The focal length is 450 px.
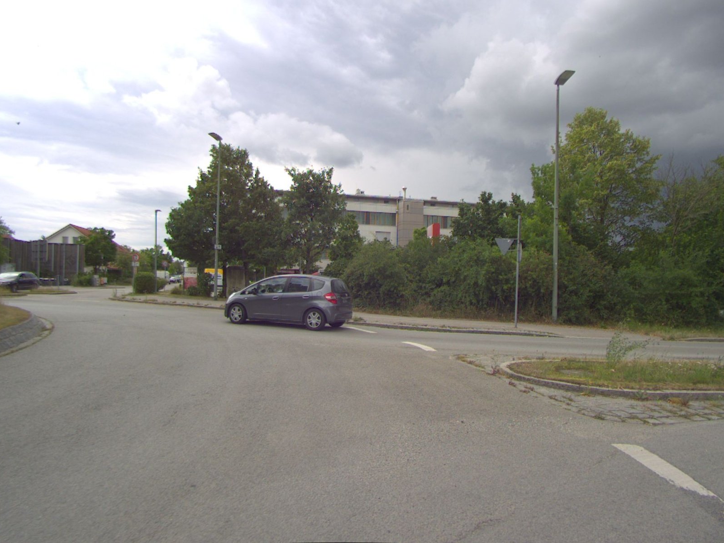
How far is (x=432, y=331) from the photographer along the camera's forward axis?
11.6 metres

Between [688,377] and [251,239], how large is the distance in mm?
20562

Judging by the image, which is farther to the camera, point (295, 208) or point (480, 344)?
point (295, 208)

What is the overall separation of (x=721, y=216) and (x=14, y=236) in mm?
64931

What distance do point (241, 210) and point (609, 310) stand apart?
18.5m

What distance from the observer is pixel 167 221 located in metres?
25.1

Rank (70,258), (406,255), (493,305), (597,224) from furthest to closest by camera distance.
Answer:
(70,258) → (597,224) → (406,255) → (493,305)

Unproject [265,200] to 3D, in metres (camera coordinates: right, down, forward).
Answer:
(-5.91, -4.16, 27.00)

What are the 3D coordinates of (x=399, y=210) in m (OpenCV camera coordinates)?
(5.87, -9.29, 71.44)

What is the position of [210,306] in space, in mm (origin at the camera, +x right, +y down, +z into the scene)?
(-5489, 1222, 15859)

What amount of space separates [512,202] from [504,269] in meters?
6.44

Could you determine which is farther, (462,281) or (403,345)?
(462,281)

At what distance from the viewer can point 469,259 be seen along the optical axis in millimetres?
16624

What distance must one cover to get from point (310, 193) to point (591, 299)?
1434 cm

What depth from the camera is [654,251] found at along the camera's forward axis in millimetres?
17463

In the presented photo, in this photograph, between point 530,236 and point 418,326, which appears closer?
point 418,326

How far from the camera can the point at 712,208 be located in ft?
52.1

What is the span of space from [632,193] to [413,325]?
13956 mm

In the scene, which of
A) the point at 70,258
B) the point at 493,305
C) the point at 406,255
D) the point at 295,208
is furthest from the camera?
the point at 70,258

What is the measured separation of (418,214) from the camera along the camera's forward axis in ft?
235

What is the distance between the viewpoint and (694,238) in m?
16.1

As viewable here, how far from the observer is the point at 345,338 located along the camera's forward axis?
29.5 feet

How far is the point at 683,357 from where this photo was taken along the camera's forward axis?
772 cm
